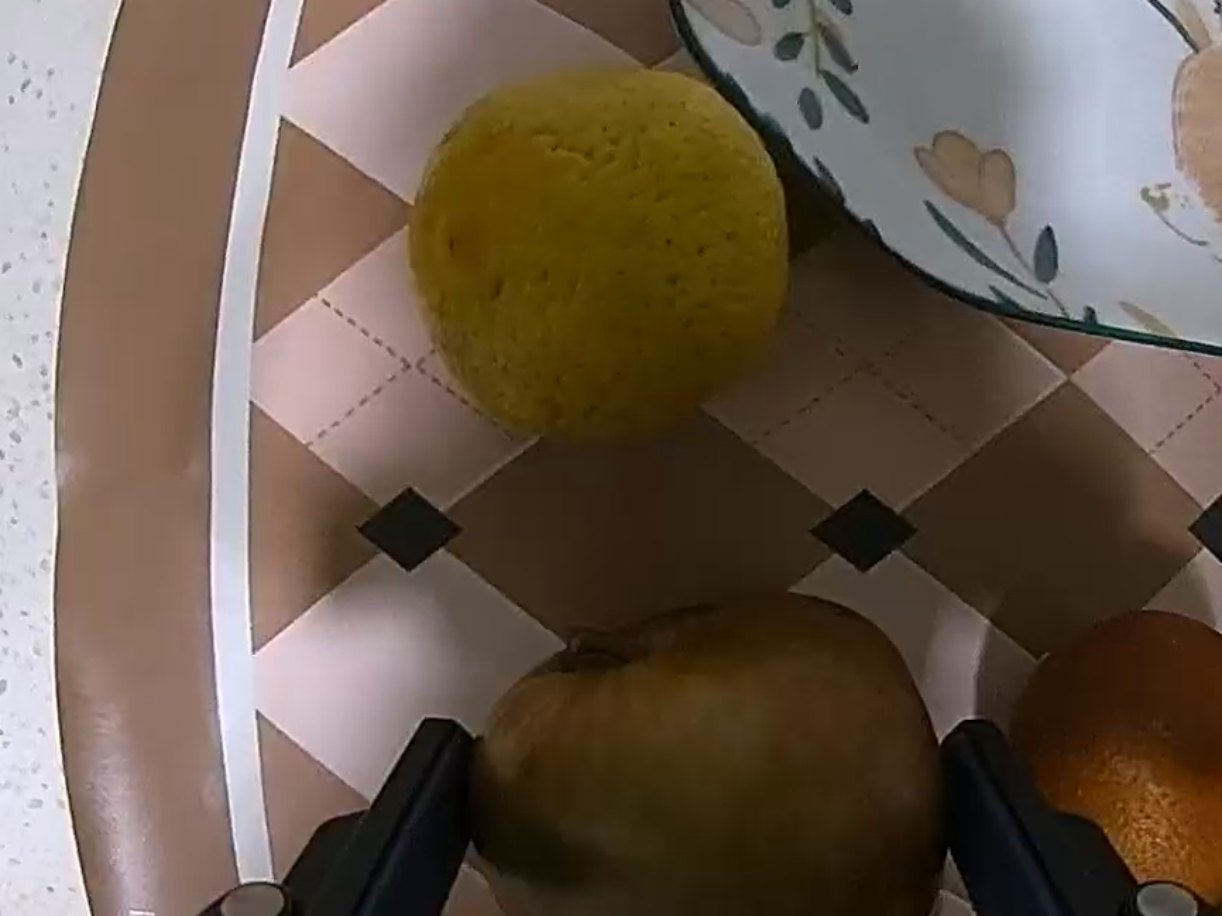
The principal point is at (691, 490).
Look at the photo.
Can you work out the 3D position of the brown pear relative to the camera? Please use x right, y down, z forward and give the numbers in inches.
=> (0.0, 1.3, 3.6)
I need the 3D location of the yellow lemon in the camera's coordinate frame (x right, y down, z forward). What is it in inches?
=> (-0.5, -1.2, 4.1)
